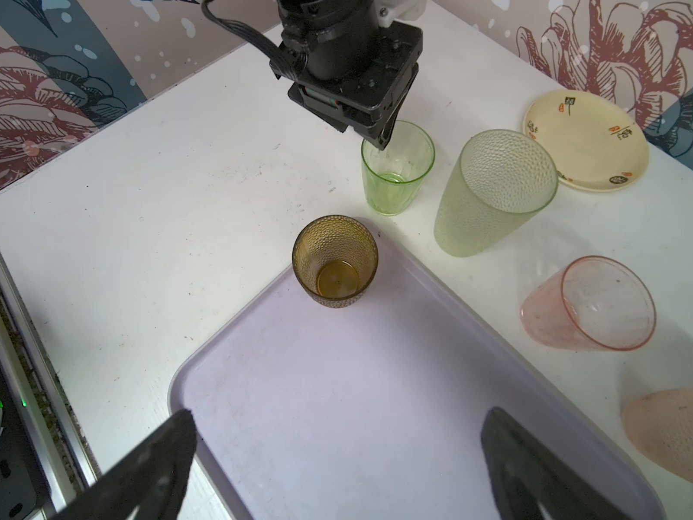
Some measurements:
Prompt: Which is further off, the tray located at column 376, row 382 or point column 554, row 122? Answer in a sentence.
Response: Point column 554, row 122 is more distant.

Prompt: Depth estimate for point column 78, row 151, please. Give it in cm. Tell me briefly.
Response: About 38.2 cm from the camera.

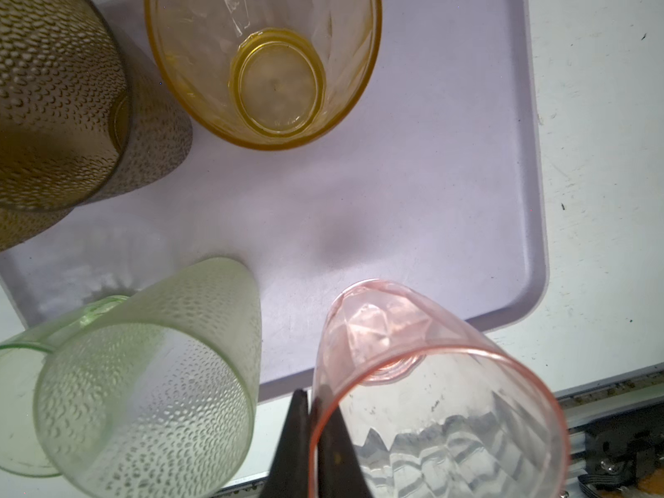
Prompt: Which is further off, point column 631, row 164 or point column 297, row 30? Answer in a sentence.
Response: Point column 631, row 164 is more distant.

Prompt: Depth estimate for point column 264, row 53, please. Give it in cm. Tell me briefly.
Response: About 17.4 cm from the camera.

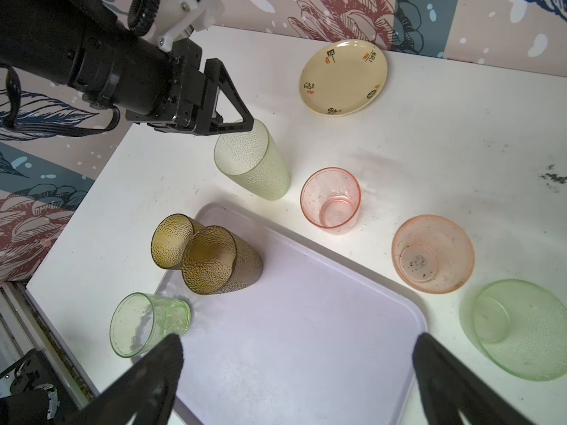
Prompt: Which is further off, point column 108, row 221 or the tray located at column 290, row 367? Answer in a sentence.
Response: Point column 108, row 221 is more distant.

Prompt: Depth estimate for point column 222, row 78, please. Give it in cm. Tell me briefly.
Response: About 23.1 cm from the camera.

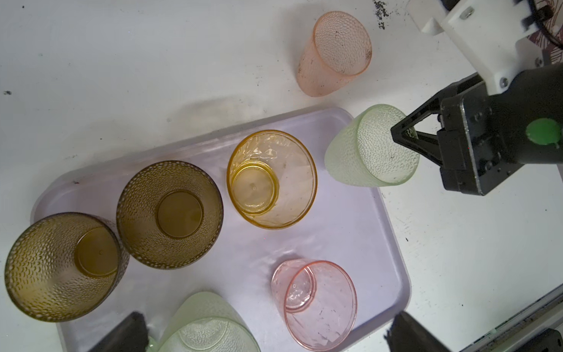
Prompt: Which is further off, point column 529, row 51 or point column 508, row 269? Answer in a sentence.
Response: Point column 508, row 269 is more distant.

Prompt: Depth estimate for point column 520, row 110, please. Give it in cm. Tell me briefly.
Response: About 16.4 cm from the camera.

